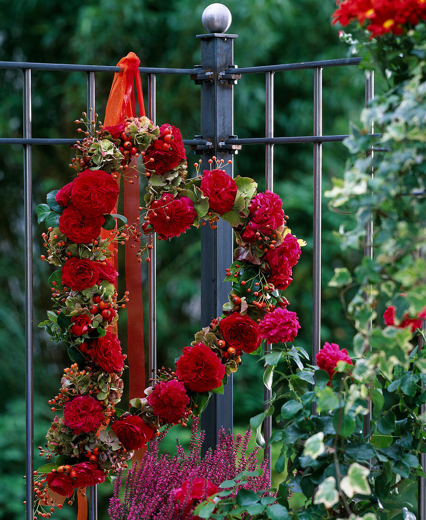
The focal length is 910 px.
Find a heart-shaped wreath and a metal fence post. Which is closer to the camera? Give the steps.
Heart-shaped wreath: at (99, 301), depth ≈ 147.6 cm
Metal fence post: at (224, 231), depth ≈ 165.5 cm
Comparison: 147.6 < 165.5
Closer to the camera: heart-shaped wreath
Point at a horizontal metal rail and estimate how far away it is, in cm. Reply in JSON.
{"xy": [295, 66], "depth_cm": 154.1}
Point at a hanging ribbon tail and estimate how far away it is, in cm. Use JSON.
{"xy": [132, 212], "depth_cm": 159.1}
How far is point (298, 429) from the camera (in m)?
1.29
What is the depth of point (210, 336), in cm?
153.7
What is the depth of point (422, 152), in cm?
110.1
